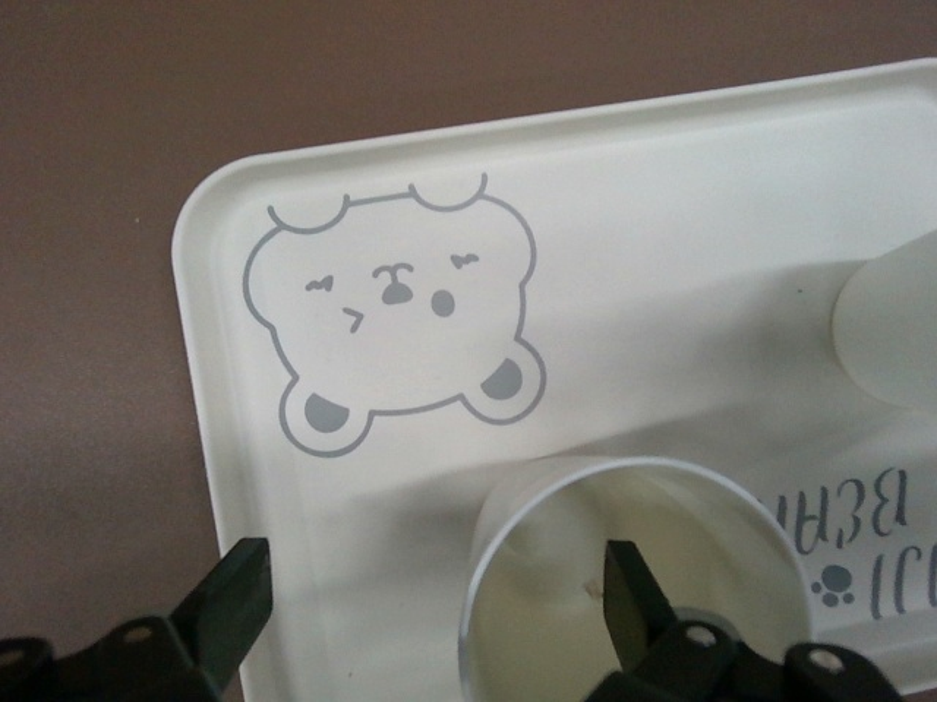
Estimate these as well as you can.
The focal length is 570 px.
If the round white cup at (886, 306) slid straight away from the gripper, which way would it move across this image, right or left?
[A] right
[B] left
A
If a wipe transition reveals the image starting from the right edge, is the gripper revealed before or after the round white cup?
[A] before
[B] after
B
